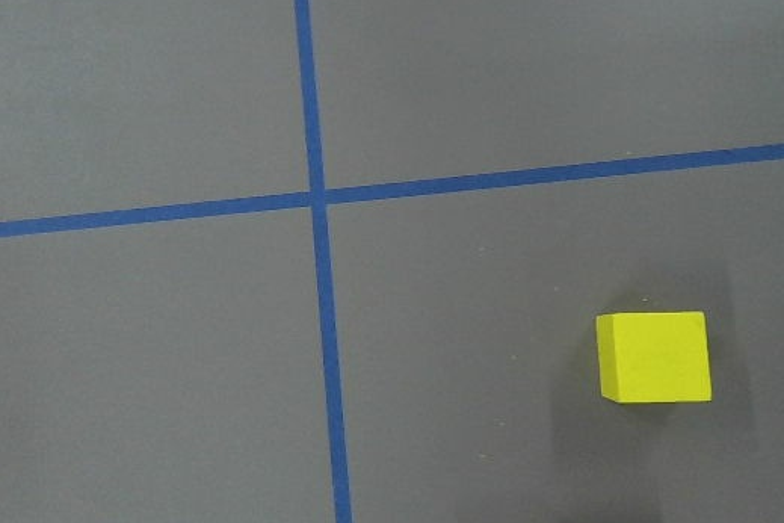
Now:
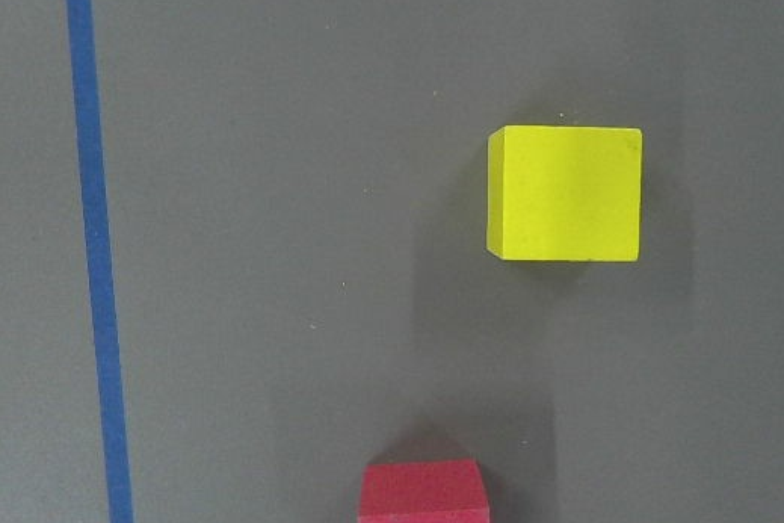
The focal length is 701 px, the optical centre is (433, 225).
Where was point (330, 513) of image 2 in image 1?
out of view
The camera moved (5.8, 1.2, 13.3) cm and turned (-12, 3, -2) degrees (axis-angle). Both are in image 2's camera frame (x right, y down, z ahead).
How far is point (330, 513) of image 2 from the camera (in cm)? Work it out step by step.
In image 1: out of view, so can't triangulate
Depth by eye ≈ 31.2 cm
